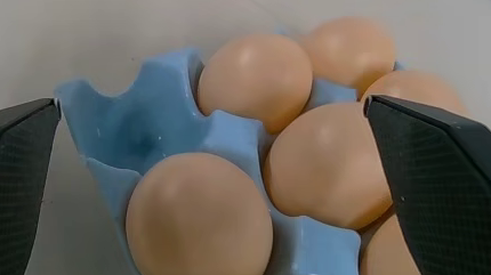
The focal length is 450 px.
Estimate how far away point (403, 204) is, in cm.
8.7
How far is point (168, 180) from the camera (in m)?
0.133
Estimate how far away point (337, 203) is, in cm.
13.9
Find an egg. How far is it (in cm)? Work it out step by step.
Position in the image: (196, 219)
Opposite edges: (132, 197), (267, 264)
Span in pixels = √((267 − 132)² + (264 − 197)²) = 151 px
Actual span ≈ 4.3 cm
Depth = focal length × actual span / span in pixels = 450 × 4.3 / 151 = 12.8 cm
